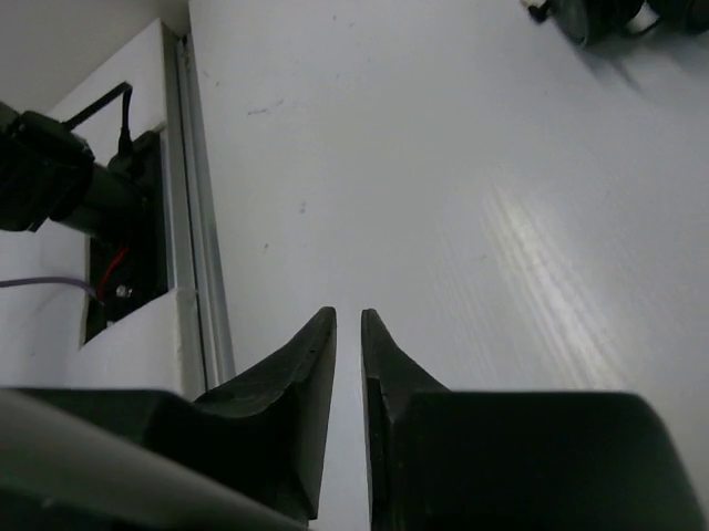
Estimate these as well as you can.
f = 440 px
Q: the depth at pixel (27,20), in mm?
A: Roughly 510 mm.
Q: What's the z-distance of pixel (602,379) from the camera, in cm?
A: Roughly 20.0 cm.
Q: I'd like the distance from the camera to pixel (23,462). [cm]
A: Roughly 3.0 cm.
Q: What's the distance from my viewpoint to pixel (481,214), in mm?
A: Roughly 257 mm.
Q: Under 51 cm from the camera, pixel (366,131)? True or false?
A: True.
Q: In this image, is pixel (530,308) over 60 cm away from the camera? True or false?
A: False.
